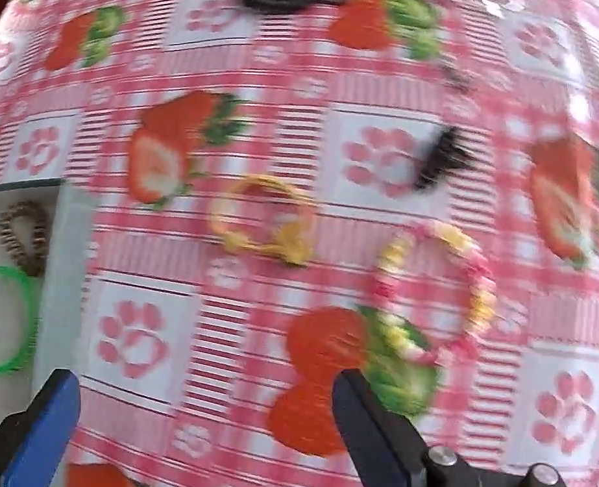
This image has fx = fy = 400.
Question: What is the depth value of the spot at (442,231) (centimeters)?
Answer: Depth: 20.3 centimeters.

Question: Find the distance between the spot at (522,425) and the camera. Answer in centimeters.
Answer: 17.3 centimeters, roughly.

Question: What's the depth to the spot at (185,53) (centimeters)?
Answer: That's 26.2 centimeters.

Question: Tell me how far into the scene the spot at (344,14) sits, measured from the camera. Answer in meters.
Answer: 0.256 meters.

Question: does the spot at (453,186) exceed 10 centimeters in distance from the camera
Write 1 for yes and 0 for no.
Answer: 1

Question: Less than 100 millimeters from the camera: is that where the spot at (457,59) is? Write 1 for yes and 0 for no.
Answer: 0

